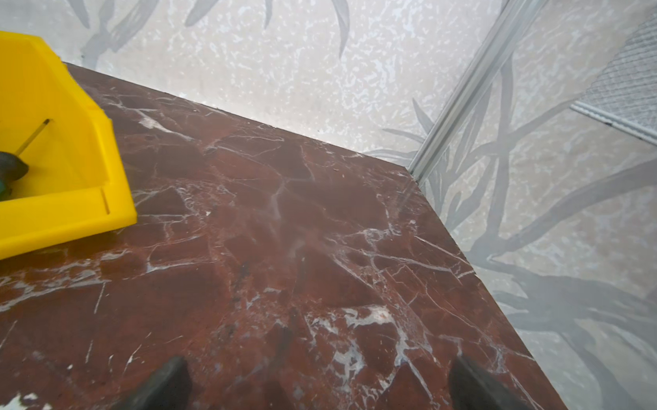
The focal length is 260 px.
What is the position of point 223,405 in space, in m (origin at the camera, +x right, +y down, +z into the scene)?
(-0.062, 0.111, 0.150)

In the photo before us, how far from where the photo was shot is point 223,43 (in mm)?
422

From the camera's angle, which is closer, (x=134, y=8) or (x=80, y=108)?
(x=80, y=108)

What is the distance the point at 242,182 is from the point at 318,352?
199 mm

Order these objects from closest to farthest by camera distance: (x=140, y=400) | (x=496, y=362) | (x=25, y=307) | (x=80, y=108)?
(x=140, y=400)
(x=25, y=307)
(x=80, y=108)
(x=496, y=362)

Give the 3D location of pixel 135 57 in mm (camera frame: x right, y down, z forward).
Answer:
(-301, -214, 408)

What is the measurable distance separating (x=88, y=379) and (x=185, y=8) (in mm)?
445

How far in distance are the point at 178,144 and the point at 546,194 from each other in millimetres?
492

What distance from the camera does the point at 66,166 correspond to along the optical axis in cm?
22.9

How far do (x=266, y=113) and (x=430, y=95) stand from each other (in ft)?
1.043

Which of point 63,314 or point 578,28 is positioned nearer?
point 63,314

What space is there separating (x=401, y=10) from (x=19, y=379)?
1.850 feet

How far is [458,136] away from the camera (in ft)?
1.764

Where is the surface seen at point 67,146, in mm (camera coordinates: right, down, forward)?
(-241, -50, 237)

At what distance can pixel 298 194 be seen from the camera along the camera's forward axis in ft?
1.126

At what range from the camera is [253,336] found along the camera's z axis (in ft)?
0.615

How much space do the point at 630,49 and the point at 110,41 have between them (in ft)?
1.988

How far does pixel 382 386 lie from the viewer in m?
0.197

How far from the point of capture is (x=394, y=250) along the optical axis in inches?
13.05

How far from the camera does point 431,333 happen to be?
255mm

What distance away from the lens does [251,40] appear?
427 mm

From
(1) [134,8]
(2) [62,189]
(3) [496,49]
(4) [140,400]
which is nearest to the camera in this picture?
(4) [140,400]

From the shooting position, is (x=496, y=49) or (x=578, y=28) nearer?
(x=578, y=28)
